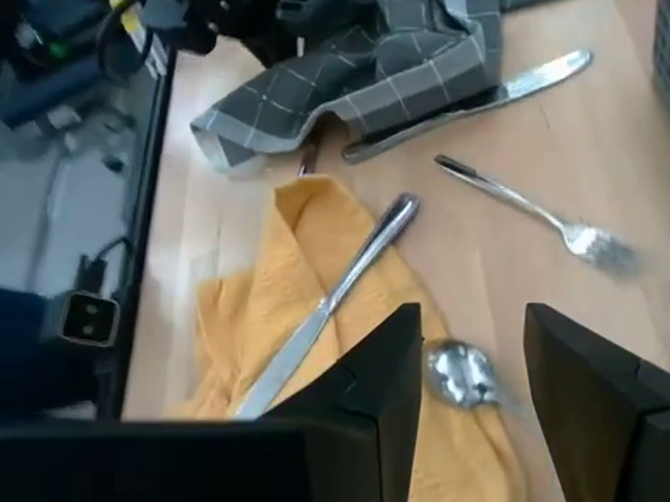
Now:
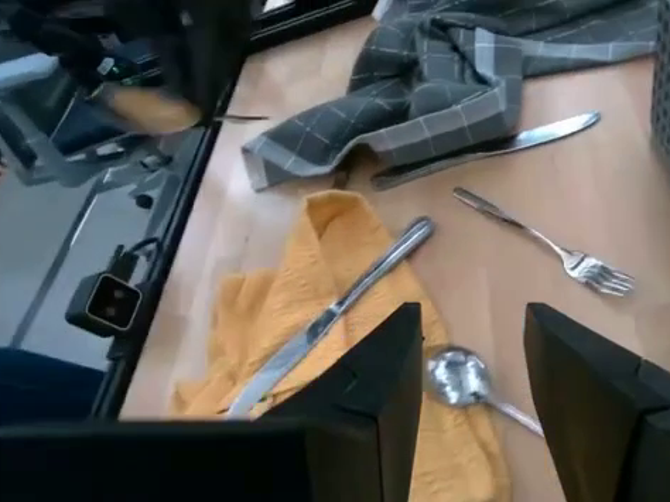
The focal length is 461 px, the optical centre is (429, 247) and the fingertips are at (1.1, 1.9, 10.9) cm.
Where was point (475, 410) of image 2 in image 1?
[481, 408]
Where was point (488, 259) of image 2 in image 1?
[480, 238]
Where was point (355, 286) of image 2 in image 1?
[341, 282]
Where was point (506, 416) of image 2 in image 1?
[510, 412]
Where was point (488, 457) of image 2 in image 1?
[499, 456]
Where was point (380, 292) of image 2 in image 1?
[369, 286]
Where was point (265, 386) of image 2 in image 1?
[262, 403]
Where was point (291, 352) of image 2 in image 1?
[283, 363]
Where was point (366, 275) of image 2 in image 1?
[351, 267]
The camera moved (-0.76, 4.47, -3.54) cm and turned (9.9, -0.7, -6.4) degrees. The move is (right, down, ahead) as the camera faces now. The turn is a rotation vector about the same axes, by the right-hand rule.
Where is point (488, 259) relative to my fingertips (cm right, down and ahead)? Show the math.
In image 1: (480, 238)
Lens distortion: small
With the camera's turn undone = (480, 238) rotated by (-9.9, 0.7, 6.4) degrees = (483, 324)
Disparity in y = 324 - 259 = 65 px
Pixels from centre = 324 - 247 = 77 px
Depth = (focal length · move down - pixels from centre · move ahead) / disparity = (461 · 4.47 - 77 · (-3.54)) / 65 = (2060.67 - (-272.58)) / 65 = 2333.25 / 65 = 35.9 cm
Right of the camera = (x - centre x) · depth / focal length = (488 - 429) · 35.9 / 461 = 4.6 cm
Down from the camera = (y - centre y) · depth / focal length = (259 - 247) · 35.9 / 461 = 0.9 cm
Offset = (right, down, depth) - fingertips = (4.6, 0.9, 35.9) - (1.1, 1.9, 10.9) = (3.5, -1.0, 25.0) cm
Between the fingers? no
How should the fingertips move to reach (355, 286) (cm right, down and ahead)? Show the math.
In image 1: (341, 282)
Lens distortion: small
With the camera's turn undone = (341, 282) rotated by (-9.9, 0.7, 6.4) degrees = (337, 354)
Disparity in y = 354 - 286 = 68 px
Pixels from centre = 354 - 247 = 107 px
Depth = (focal length · move down - pixels from centre · move ahead) / disparity = (461 · 4.47 - 107 · (-3.54)) / 68 = (2060.67 - (-378.78)) / 68 = 2439.45 / 68 = 35.9 cm
Right of the camera = (x - centre x) · depth / focal length = (355 - 429) · 35.9 / 461 = -5.8 cm
Down from the camera = (y - centre y) · depth / focal length = (286 - 247) · 35.9 / 461 = 3.0 cm
Offset = (right, down, depth) - fingertips = (-5.8, 3.0, 35.9) - (1.1, 1.9, 10.9) = (-6.9, 1.1, 25.0) cm
Between the fingers? no
